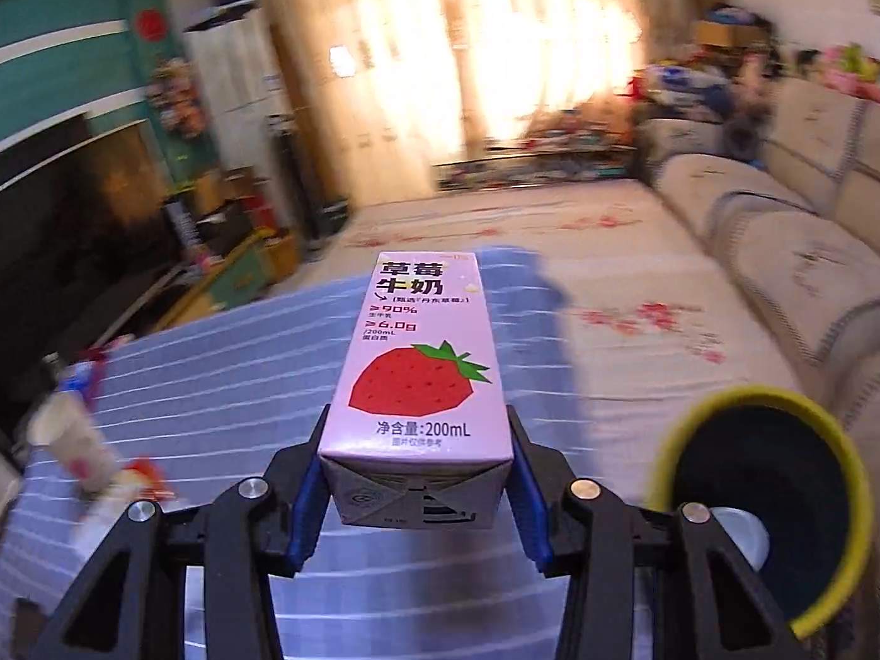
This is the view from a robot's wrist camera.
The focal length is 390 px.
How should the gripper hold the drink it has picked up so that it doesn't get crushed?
Grip its sides gently.
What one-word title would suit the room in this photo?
Lounge
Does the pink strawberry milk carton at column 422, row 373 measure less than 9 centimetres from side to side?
yes
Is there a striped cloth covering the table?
Yes, a blue striped one.
